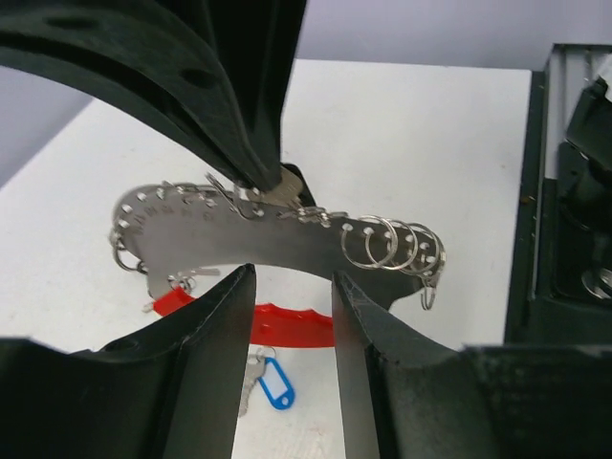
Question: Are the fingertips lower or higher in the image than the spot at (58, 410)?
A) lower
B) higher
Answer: B)

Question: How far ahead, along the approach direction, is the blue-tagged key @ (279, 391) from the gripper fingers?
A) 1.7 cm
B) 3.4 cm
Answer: A)

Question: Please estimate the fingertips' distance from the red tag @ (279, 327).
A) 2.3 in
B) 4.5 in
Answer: A)

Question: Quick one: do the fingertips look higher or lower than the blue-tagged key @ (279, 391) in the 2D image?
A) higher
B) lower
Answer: A)

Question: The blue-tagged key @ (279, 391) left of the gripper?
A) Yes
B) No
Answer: A)

